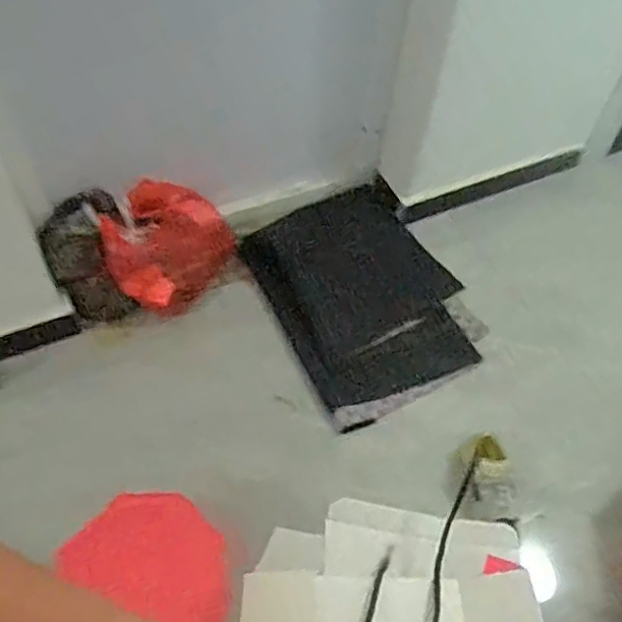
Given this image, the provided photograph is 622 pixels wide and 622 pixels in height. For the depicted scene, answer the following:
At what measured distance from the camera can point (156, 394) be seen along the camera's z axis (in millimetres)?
1637

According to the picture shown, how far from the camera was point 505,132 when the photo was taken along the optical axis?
186.4 cm

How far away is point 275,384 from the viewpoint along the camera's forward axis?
1618mm

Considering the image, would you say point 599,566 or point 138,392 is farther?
point 138,392

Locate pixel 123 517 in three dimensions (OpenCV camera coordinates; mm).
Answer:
(-339, 372, 1119)

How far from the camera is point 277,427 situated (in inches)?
61.53

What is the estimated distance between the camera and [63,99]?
1128 mm

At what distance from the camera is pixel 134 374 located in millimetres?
1659

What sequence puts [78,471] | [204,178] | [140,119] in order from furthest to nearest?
1. [204,178]
2. [78,471]
3. [140,119]

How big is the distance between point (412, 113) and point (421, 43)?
227 mm

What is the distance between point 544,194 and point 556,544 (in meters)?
1.128

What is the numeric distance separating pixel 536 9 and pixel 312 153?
0.736m

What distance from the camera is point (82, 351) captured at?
5.396 feet

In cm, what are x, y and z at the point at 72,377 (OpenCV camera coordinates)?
(-63.6, 17.3, 162.7)

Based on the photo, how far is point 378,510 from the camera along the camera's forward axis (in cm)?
56.5

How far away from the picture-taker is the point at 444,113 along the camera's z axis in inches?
69.42

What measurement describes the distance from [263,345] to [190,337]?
0.668 feet

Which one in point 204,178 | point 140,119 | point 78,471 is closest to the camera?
point 140,119

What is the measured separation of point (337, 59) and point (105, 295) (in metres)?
0.884

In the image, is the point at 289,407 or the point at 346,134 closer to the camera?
the point at 289,407

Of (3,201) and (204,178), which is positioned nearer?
(3,201)

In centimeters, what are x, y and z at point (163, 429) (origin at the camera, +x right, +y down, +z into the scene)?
(-38.4, 30.4, 159.1)

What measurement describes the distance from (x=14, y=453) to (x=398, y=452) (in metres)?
0.954
